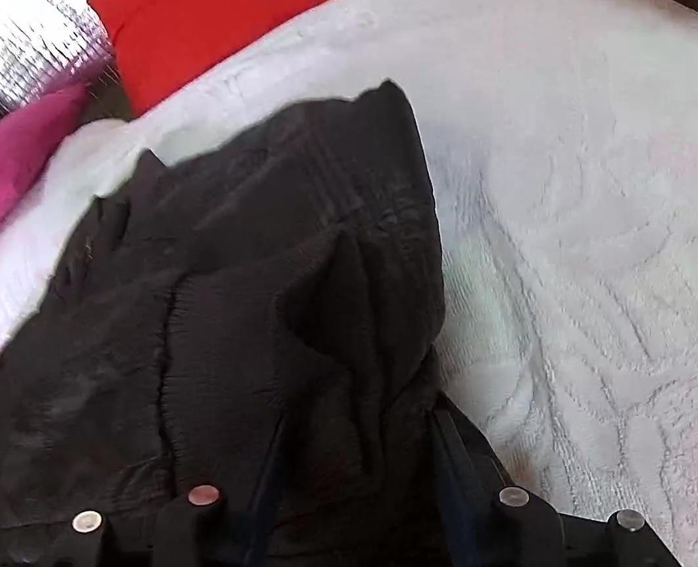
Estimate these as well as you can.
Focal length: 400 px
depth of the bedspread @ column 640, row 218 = 131mm
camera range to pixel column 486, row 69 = 218mm
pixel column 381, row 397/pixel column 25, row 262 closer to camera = pixel column 381, row 397
